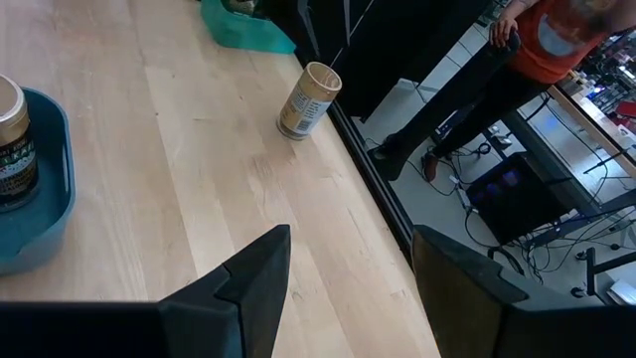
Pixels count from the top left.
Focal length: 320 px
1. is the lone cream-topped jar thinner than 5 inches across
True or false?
true
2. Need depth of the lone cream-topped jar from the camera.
I'd estimate 18.3 inches.
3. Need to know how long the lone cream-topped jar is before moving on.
Estimated 4.9 inches.
